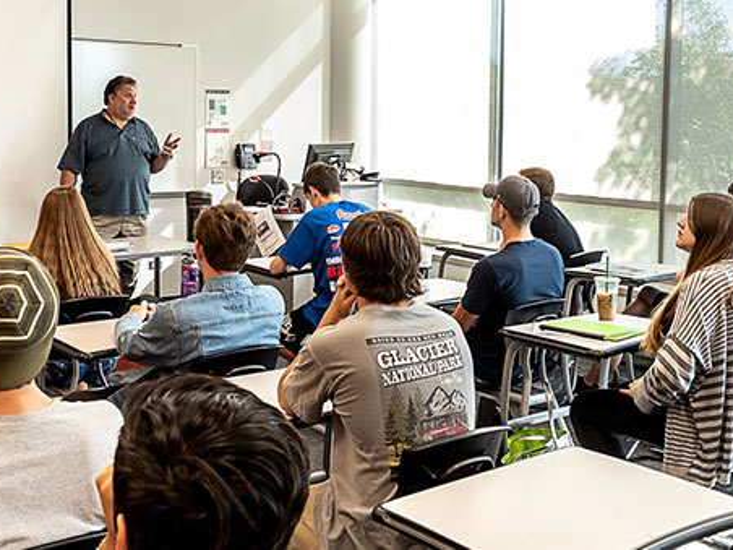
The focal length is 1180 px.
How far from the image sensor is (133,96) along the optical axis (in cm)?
715

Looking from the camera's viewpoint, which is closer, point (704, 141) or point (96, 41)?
point (704, 141)

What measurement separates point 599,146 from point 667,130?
0.61 meters

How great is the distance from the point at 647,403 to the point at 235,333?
1.25 metres

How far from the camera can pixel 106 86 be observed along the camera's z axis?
289 inches

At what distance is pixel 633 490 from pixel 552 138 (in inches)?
212

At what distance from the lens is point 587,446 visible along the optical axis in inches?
149

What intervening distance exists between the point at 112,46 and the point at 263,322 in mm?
4432

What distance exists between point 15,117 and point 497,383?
157 inches

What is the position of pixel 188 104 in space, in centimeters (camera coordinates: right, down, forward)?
(-119, -115, 800)

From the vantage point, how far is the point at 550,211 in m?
5.58

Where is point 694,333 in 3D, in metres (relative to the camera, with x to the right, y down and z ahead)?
(0.93, 0.16, 3.27)

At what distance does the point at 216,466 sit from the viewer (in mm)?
1086

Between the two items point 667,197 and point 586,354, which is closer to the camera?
point 586,354

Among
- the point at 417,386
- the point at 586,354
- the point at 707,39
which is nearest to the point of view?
the point at 417,386

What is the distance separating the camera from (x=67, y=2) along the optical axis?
7.21 m

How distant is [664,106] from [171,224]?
11.4 feet

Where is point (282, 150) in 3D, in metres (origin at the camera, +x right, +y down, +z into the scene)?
(-0.60, -0.90, 8.56)

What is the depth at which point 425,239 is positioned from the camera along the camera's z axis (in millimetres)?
8520

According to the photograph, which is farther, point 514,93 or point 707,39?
point 514,93

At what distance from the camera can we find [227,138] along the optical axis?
324 inches

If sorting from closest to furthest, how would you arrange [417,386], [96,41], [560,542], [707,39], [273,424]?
1. [273,424]
2. [560,542]
3. [417,386]
4. [707,39]
5. [96,41]

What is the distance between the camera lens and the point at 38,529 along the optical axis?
6.10 feet
